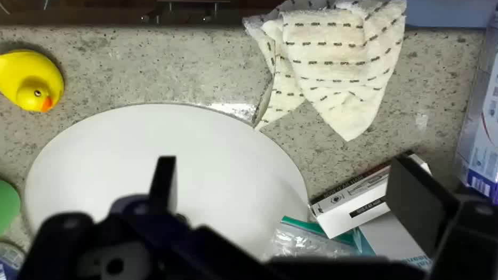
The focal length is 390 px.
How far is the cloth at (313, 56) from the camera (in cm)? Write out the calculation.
True span ≈ 16.1 cm
Endpoints: (260, 49), (394, 67)
Span in pixels = √((394 - 260)² + (67 - 49)²) = 135 px
Depth = focal length × true span / span in pixels = 390 × 16.1 / 135 = 46.5 cm
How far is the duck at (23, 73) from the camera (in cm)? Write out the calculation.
True span ≈ 8.4 cm
Endpoints: (3, 53), (54, 105)
Span in pixels = √((54 - 3)² + (105 - 53)²) = 73 px
Depth = focal length × true span / span in pixels = 390 × 8.4 / 73 = 44.9 cm
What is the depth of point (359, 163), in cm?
55.8
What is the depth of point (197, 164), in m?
0.575
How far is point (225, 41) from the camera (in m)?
0.493
